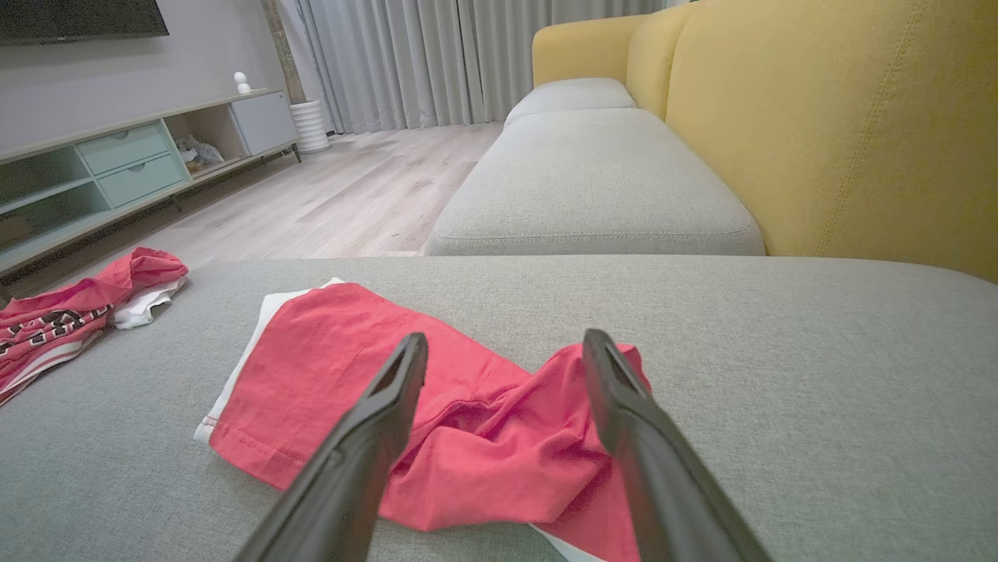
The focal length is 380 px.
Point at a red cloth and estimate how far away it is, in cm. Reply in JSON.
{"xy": [504, 461], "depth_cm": 18.9}
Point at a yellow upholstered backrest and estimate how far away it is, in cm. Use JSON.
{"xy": [833, 100], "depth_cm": 47.1}
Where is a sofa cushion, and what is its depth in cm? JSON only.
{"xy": [587, 184], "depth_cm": 69.3}
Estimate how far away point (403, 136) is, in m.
3.38
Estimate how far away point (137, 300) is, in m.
0.45
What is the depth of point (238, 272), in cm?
53.6
